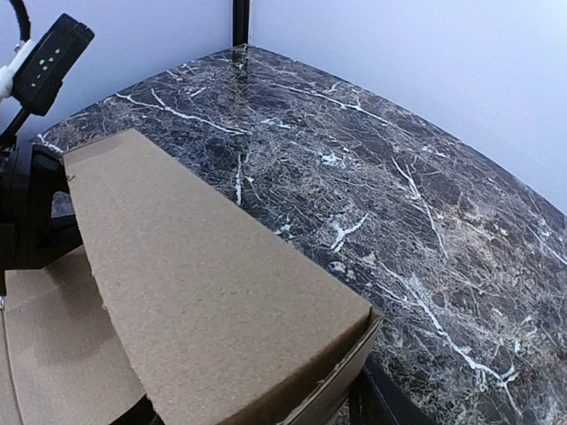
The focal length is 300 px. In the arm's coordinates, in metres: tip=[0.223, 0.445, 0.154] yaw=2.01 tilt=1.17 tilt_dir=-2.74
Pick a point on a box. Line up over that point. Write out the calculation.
Box: at (183, 305)
Where the gripper would land: (276, 367)
Offset right in the picture ≈ -0.024 m
Offset up in the picture ≈ 0.003 m
Picture right, in the arm's axes = (cos(yaw), sin(yaw)) = (cos(2.01), sin(2.01)) = (-0.425, 0.905)
Picture up, in the arm's axes = (-sin(yaw), cos(yaw)) = (-0.905, -0.425)
Move = offset right × picture right + offset up × picture up = -0.024 × (-0.425, 0.905) + 0.003 × (-0.905, -0.425) = (0.007, -0.023) m
New position = tip + move = (0.223, 0.445) + (0.007, -0.023) = (0.230, 0.422) m
Length of the move = √(0.007² + (-0.023)²) = 0.024 m
Lined up before moving (within 0.02 m)? 0.024 ≥ 0.02, so no
